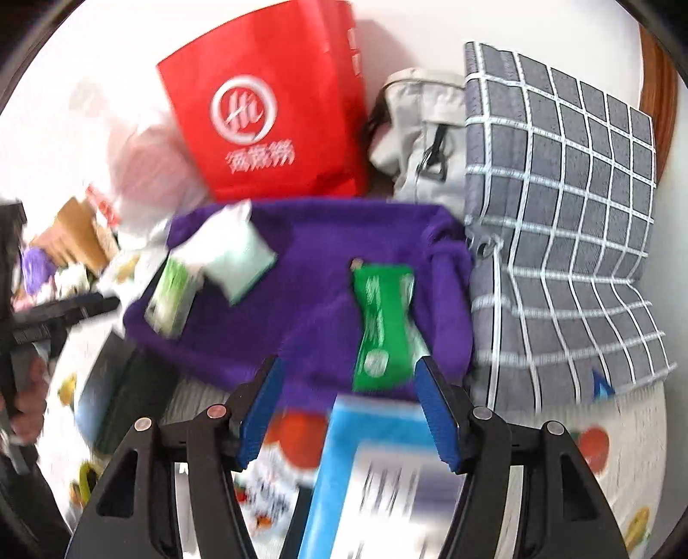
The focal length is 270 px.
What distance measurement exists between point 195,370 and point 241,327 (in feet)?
0.21

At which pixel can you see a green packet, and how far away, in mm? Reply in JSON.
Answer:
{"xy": [382, 323], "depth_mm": 204}

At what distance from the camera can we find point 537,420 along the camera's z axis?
148 millimetres

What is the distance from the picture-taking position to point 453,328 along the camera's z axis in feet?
0.59

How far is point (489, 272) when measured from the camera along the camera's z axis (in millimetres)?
186

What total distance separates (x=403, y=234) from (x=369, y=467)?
0.732 ft

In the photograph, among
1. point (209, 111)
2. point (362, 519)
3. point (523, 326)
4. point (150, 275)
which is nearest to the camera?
point (362, 519)

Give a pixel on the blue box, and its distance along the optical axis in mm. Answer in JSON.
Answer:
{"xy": [374, 473], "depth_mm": 108}

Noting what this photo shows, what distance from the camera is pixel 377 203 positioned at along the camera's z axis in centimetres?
27.7

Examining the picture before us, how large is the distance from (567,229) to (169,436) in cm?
30.6

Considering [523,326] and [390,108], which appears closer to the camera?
[523,326]

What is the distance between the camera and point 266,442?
17.5cm

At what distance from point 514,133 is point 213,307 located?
327 mm

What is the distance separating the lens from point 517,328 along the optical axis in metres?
0.17

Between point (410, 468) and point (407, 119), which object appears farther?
point (407, 119)

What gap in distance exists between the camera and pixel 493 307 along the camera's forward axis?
0.17 meters

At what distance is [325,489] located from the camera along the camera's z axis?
4.15 inches

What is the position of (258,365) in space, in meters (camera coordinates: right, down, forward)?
(-0.077, 0.062, 0.210)

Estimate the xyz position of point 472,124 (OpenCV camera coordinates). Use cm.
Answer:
(9.9, -13.4, 16.4)
